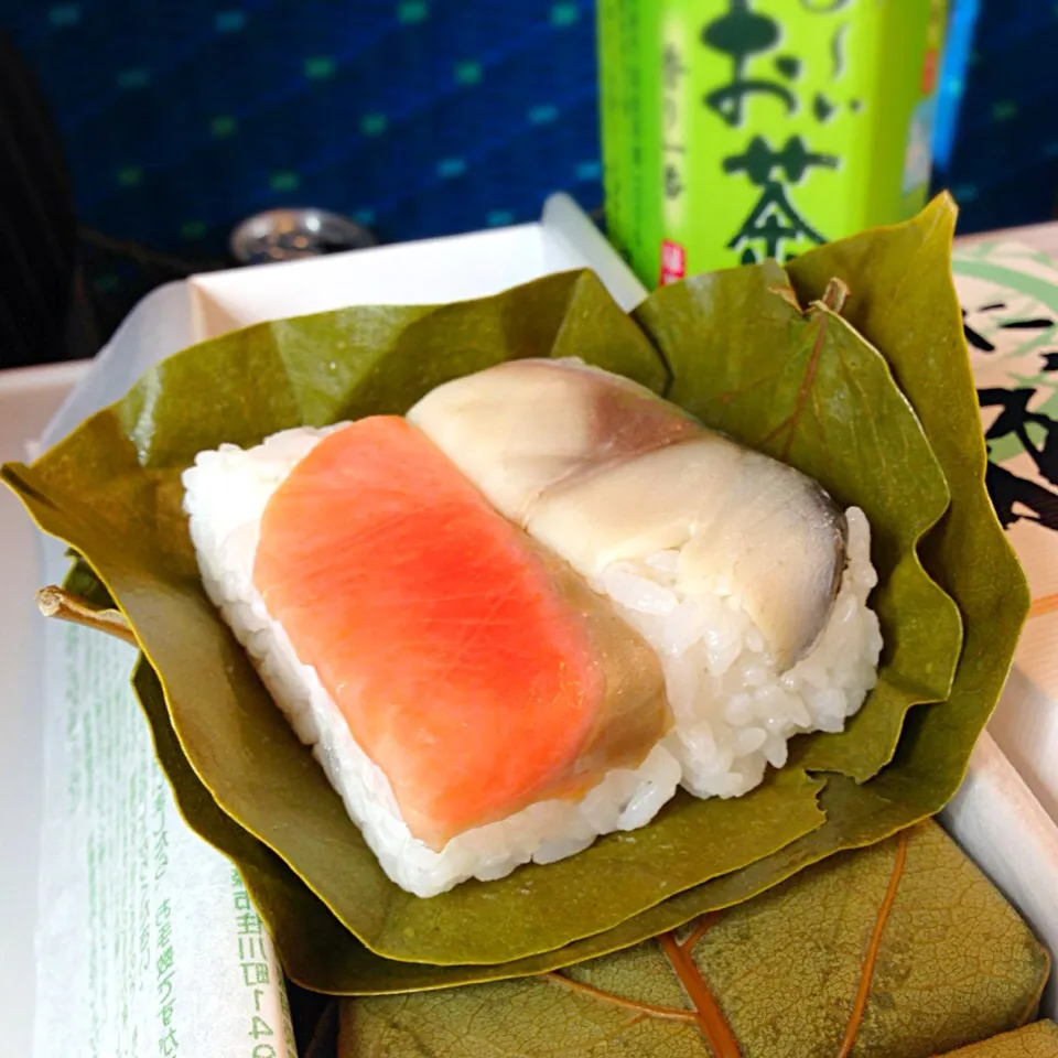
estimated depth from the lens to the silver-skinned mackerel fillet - 16.6 centimetres
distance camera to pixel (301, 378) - 19.9 centimetres
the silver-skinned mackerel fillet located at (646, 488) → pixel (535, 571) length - 1.7 centimetres
